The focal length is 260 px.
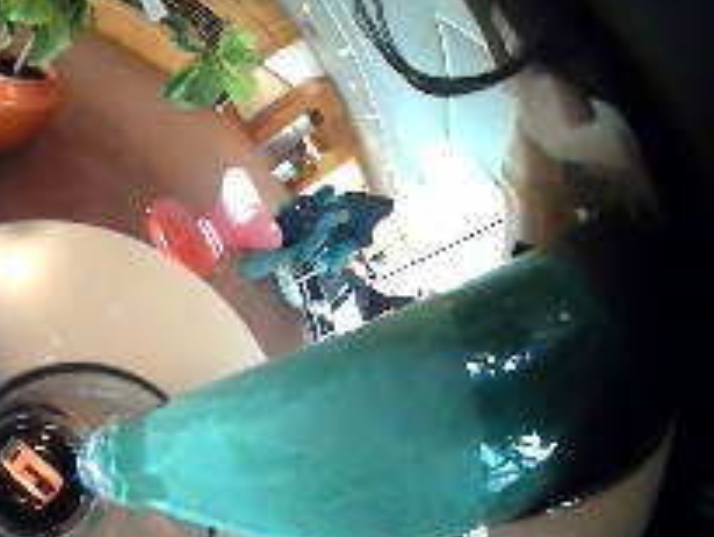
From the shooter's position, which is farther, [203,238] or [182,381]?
[203,238]

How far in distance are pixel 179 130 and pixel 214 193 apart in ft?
3.913

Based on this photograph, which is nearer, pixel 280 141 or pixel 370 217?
pixel 370 217

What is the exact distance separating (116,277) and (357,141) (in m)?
6.751

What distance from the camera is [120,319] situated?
272 mm

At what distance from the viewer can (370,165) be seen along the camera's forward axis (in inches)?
248.48

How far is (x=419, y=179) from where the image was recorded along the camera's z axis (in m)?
5.830

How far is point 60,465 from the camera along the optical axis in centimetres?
7.1

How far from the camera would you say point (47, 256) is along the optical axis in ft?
0.634

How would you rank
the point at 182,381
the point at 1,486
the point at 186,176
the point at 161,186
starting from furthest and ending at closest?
1. the point at 186,176
2. the point at 161,186
3. the point at 182,381
4. the point at 1,486

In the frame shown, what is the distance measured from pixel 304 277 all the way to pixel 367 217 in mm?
1355

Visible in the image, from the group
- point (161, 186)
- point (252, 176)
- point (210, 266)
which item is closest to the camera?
point (210, 266)

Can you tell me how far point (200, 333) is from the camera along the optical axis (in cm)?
43.4

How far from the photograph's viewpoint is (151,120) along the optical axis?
2309mm

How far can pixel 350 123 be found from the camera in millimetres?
6337

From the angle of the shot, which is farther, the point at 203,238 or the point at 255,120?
the point at 255,120

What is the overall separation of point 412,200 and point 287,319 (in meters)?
3.761

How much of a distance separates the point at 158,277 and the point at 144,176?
6.494 feet

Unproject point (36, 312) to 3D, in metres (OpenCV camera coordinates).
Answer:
(-0.370, 0.024, 0.148)

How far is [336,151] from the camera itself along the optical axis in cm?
647.8

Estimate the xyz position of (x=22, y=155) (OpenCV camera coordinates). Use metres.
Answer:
(-1.665, -0.898, 0.645)

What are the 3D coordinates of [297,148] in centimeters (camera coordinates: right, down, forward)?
(-121.6, -304.7, 655.5)

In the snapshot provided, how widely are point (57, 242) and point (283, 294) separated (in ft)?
9.513
